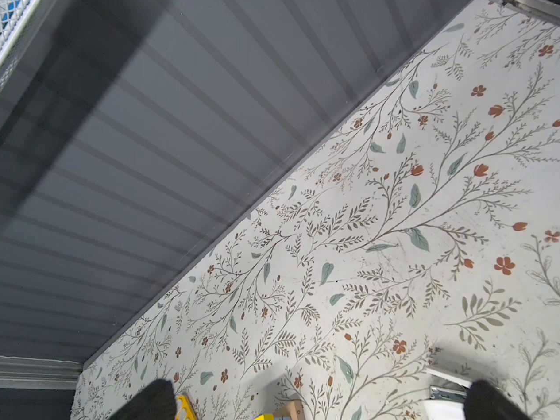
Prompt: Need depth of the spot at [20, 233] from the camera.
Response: 55.7 cm

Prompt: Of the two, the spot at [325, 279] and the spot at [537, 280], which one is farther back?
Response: The spot at [325, 279]

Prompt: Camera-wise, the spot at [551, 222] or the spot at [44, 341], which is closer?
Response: The spot at [551, 222]

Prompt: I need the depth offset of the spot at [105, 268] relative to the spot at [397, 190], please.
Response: 27.8 cm

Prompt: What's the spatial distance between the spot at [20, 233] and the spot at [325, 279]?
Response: 51.5 cm

